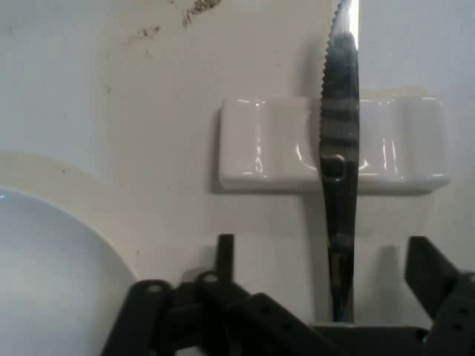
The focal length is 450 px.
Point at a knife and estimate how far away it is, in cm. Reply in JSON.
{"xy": [339, 126], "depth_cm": 20.1}
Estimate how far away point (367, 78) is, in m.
0.23
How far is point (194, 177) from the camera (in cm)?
21.8
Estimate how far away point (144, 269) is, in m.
0.21
